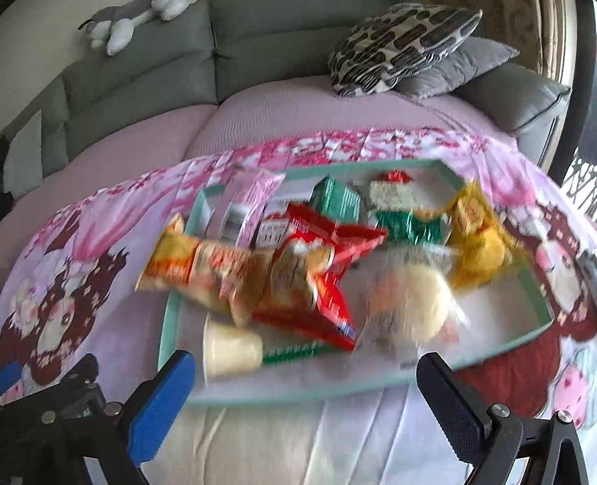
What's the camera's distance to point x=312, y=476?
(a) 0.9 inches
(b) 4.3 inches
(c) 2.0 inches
b
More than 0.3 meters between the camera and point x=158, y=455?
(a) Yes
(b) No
b
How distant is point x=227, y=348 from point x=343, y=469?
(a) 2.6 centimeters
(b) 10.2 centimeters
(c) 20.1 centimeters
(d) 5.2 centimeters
b
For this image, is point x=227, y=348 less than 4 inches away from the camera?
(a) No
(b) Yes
a
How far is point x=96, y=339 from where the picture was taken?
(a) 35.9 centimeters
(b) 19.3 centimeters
b
